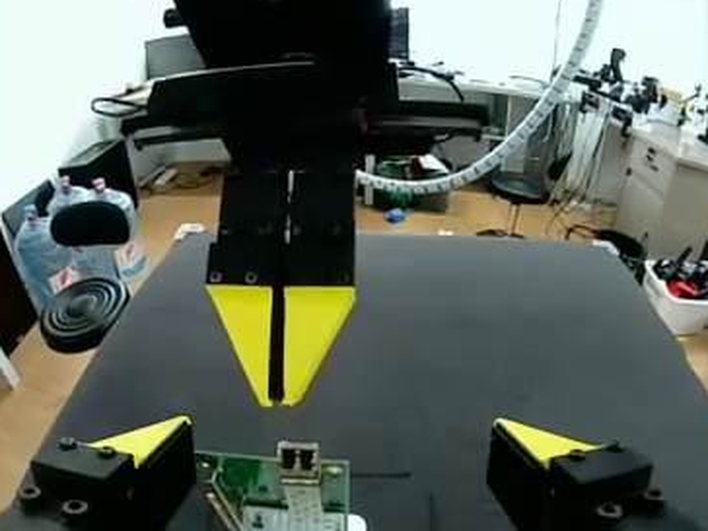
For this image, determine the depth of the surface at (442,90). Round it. The camera is 245 centimetres from the surface at (442,90).
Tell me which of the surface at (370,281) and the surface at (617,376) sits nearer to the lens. The surface at (617,376) is closer.
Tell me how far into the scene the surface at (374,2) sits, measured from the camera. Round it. That's 11 centimetres.
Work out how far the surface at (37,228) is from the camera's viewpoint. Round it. Looks like 141 centimetres.
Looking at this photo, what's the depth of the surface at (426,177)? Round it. 224 centimetres from the camera.
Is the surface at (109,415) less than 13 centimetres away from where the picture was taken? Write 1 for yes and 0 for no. 0
